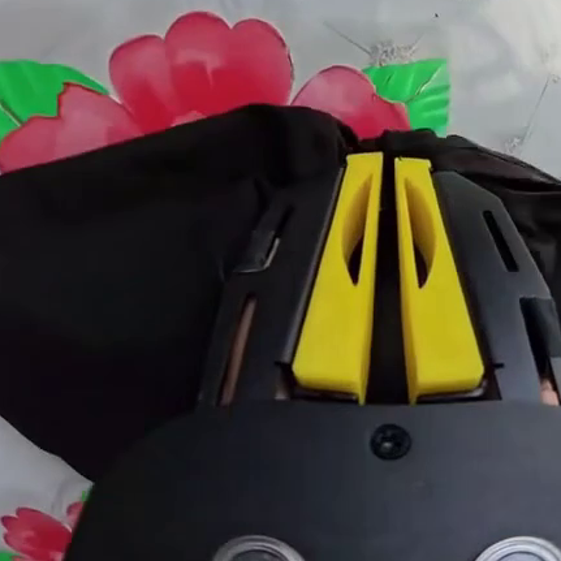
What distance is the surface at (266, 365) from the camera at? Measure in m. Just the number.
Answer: 0.074
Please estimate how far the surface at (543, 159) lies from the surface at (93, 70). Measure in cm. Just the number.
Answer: 29.8
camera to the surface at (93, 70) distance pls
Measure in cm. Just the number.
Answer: 12.6
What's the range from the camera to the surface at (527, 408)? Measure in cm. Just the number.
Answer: 5.1
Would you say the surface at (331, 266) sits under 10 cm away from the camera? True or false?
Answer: true
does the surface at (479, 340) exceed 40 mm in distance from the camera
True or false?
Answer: true
